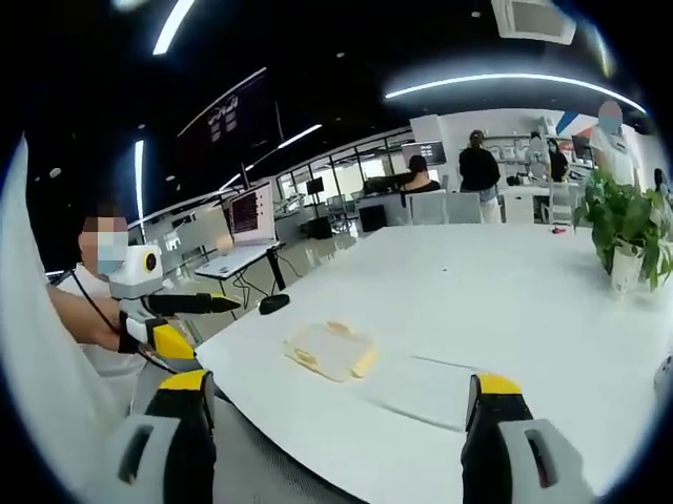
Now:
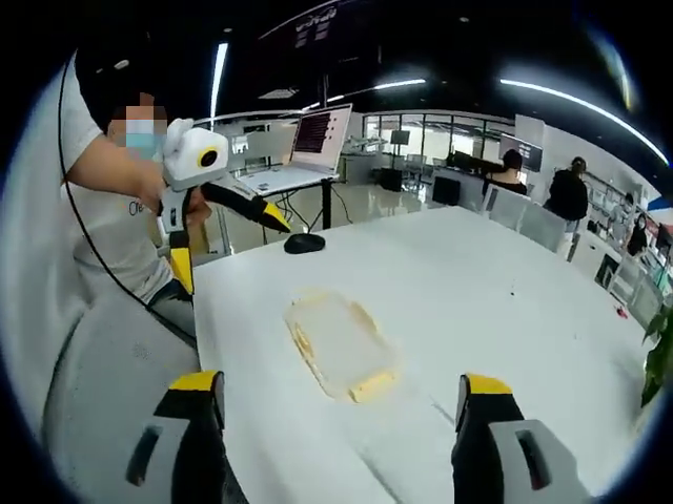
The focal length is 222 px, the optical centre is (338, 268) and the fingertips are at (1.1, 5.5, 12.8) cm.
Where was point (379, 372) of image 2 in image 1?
[366, 352]
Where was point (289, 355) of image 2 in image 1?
[298, 372]
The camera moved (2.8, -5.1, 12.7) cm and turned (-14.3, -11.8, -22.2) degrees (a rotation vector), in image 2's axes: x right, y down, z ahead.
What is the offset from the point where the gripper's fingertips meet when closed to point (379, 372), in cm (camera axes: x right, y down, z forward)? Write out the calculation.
Same point in image 1: (366, 352)
Lens distortion: small
Corrected for the turn = (366, 352) rotated by (14.3, 11.8, 22.2) degrees = (387, 309)
Parallax in y = 309 - 372 = -63 px
Pixels from centre = 309 - 268 = 41 px
Depth = (focal length × move down - pixels from centre × move ahead) / parallax = (222 × (-5.1) - 41 × 12.7) / (-63) = (-1132.2 - 520.7) / (-63) = -1652.9 / (-63) = 26.2 cm
Right of the camera ≈ 5.4 cm
Down from the camera ≈ 13.5 cm
Offset = (right, down, depth) - fingertips = (5.4, 13.5, 26.2) - (1.1, 5.5, 12.8) = (4.3, 8.0, 13.4) cm
Between the fingers? no
